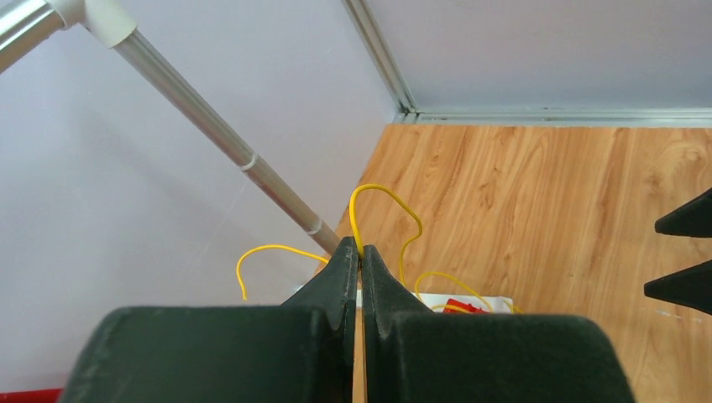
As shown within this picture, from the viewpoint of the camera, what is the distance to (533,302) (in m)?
0.504

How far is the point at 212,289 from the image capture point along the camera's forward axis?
0.531 m

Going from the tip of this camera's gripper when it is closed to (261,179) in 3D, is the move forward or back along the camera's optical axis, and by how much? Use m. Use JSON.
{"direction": "forward", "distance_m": 0.184}

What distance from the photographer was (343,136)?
28.31 inches

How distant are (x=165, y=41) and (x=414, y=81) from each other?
510 mm

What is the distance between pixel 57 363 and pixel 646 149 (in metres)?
0.816

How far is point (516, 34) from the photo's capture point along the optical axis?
60.6 centimetres

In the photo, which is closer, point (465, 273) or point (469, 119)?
point (465, 273)

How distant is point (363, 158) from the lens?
30.94 inches

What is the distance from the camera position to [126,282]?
1.422 ft

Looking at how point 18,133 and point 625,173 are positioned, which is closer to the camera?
point 18,133

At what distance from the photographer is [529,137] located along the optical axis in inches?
25.49

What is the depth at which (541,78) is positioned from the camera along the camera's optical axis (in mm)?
662

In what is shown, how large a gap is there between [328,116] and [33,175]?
439 mm

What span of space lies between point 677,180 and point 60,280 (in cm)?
78.1

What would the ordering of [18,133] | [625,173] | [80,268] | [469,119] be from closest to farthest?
1. [18,133]
2. [80,268]
3. [625,173]
4. [469,119]

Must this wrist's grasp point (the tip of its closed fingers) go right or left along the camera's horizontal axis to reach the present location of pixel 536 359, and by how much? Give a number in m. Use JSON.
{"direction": "right", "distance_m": 0.016}

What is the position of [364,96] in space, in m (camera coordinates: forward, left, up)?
(0.755, -0.005, 0.225)

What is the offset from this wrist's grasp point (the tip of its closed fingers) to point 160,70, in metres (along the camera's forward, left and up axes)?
(0.098, 0.138, 0.112)

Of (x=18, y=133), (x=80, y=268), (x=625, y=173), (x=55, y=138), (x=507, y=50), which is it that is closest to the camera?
(x=18, y=133)

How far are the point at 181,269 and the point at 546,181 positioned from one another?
0.568 meters

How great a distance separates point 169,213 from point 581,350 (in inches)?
20.05

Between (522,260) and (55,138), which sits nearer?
(55,138)

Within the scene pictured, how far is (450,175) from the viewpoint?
0.683 m

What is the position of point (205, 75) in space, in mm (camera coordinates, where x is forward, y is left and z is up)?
(478, 209, 173)

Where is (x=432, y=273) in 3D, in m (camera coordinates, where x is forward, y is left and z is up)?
(0.593, -0.115, -0.111)

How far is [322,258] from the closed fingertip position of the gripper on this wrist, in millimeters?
551
